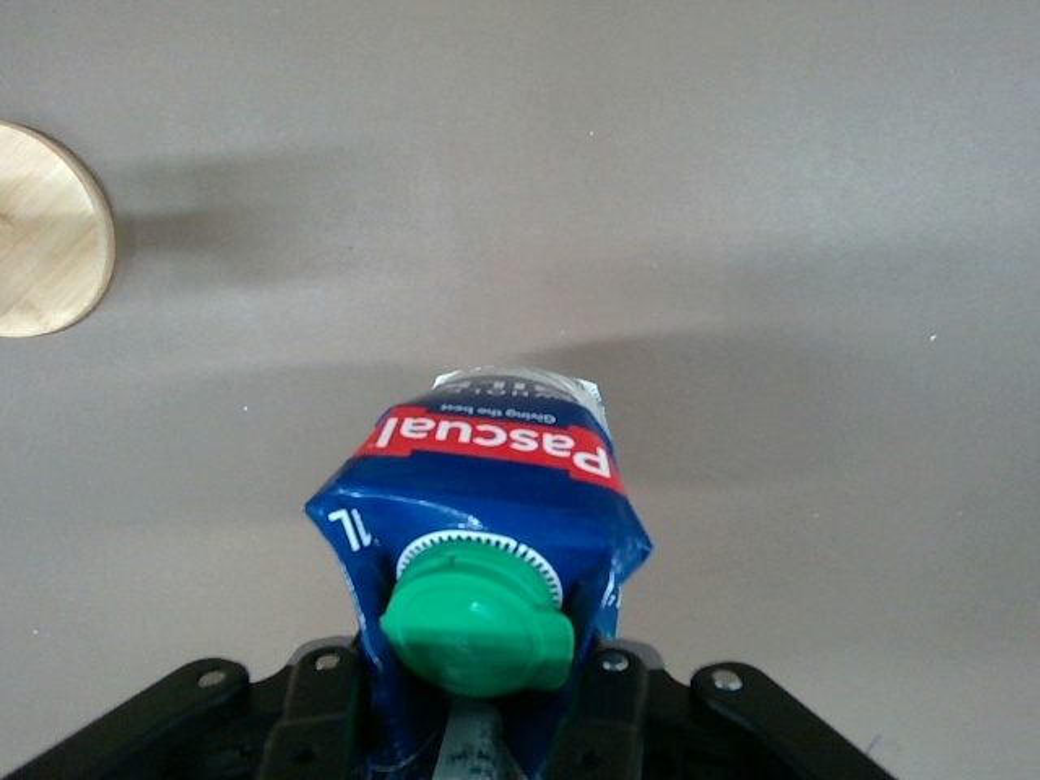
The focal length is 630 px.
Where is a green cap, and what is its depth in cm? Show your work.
Position in the image: (478, 619)
Endpoints: (397, 581), (569, 667)
Size in the image = sqrt((569 - 397)^2 + (667 - 581)^2) = 192 px
Actual size: about 3.6 cm
Depth = focal length * actual size / size in the image = 630 * 3.6 / 192 = 11.8 cm
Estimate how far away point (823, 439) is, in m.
0.419
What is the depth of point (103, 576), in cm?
43.4
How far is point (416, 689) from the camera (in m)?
0.126
